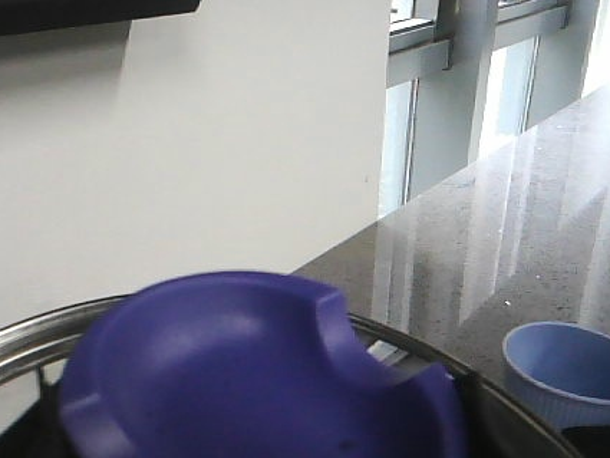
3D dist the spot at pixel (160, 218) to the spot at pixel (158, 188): 26 mm
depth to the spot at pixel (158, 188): 562 mm
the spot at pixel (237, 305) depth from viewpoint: 113 mm
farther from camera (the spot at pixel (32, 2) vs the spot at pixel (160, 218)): the spot at pixel (160, 218)
